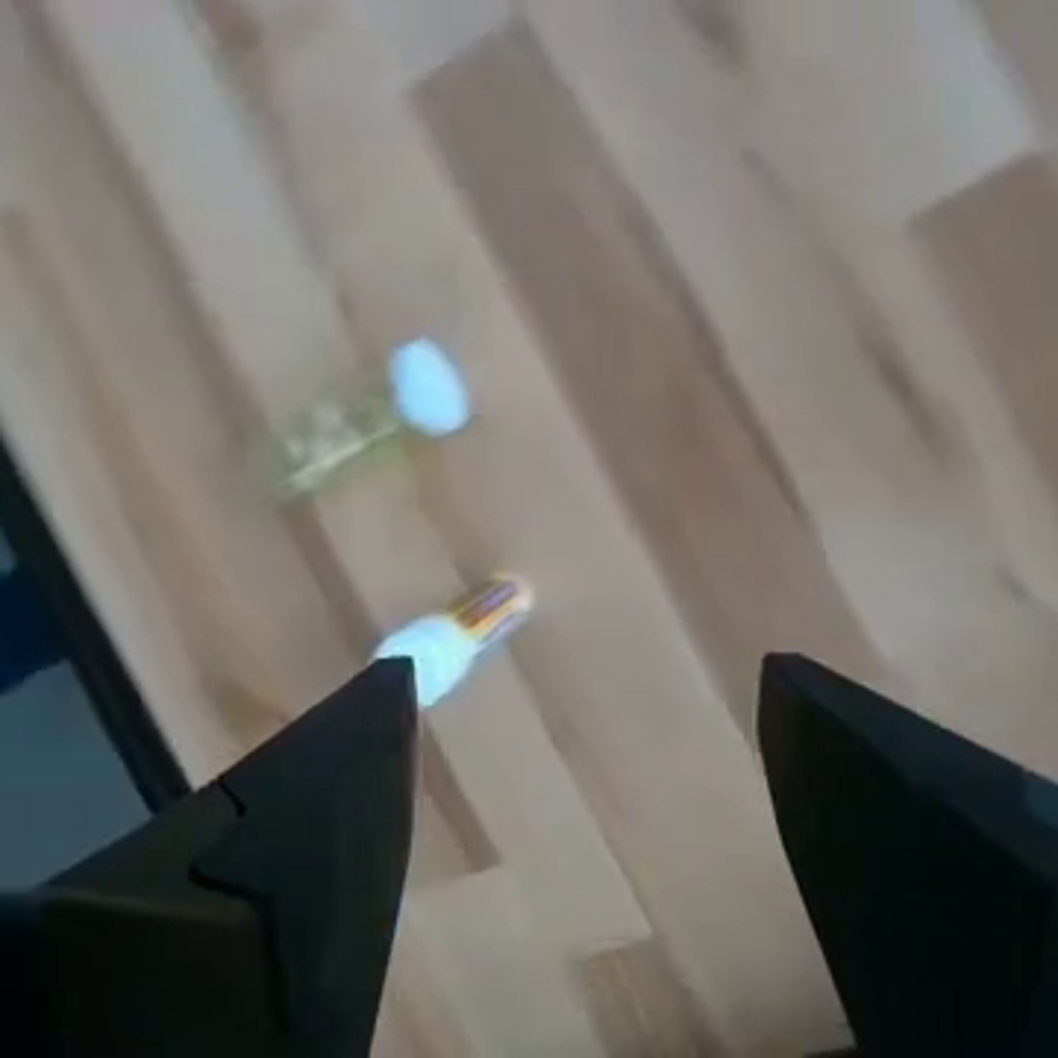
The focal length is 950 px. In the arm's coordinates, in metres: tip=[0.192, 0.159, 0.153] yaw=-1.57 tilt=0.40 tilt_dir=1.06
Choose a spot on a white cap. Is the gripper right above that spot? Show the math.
White cap: at (424, 377)
Spot straight below the gripper: (758, 505)
Gap right in the image ≈ -0.091 m
Gap up in the image ≈ 0.034 m
Image right, in the arm's axes = (cos(yaw), sin(yaw)) = (cos(-1.57), sin(-1.57)) = (0.001, -1.000)
Image up, in the arm's axes = (-sin(yaw), cos(yaw)) = (1.000, 0.001)
Move = gap right × image right + gap up × image up = -0.091 × (0.001, -1.000) + 0.034 × (1.000, 0.001) = (0.034, 0.091) m
Goal = tip + move = (0.192, 0.159) + (0.034, 0.091) = (0.226, 0.250) m
Length of the move = √(0.034² + 0.091²) = 0.097 m
Lined up (within 0.02 m)? 0.097 ≥ 0.02, so no
